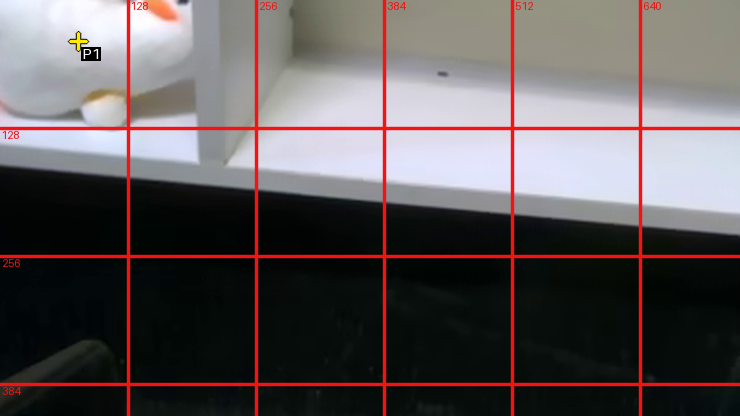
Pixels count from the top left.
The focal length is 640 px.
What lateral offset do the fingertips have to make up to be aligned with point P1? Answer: Roughly 16.6 cm to the left.
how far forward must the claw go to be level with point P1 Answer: I'd say 21.6 cm.
